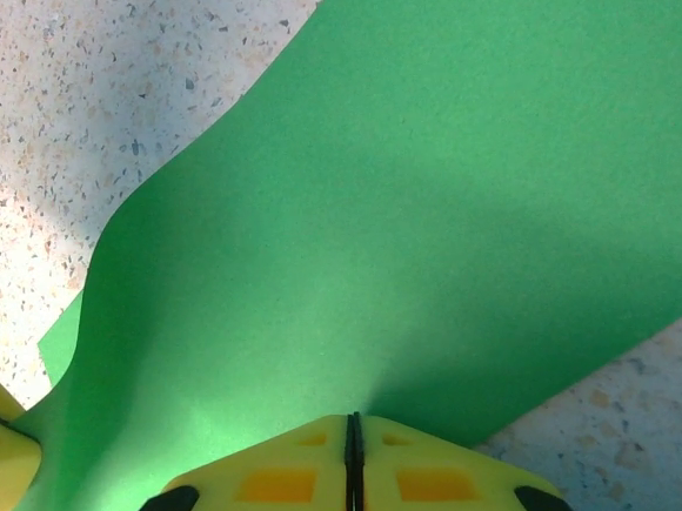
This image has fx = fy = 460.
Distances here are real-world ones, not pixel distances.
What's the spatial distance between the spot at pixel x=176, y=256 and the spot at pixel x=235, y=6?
Looks like 6.9 centimeters.

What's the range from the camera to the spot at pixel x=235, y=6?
The camera is 12.5 centimeters from the spot at pixel x=235, y=6.

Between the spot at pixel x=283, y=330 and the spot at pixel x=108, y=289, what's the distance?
Roughly 6.5 centimeters.

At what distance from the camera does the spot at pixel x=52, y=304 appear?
The camera is 15.5 centimeters from the spot at pixel x=52, y=304.

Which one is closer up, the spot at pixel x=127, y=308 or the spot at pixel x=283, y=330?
The spot at pixel x=283, y=330 is closer.

